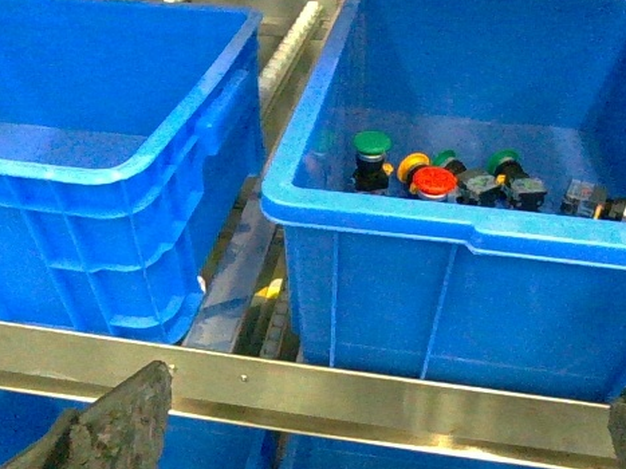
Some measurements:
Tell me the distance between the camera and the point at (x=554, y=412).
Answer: 34.3 cm
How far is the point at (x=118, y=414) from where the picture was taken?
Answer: 8.2 cm
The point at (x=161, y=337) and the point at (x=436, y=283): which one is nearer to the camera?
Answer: the point at (x=436, y=283)
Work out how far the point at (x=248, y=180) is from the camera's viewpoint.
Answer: 64.6 cm
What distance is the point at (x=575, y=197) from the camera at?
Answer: 56.7 cm
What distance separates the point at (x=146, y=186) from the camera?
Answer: 37.0 cm
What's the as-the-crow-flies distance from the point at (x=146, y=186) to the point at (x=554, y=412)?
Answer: 31.4 cm
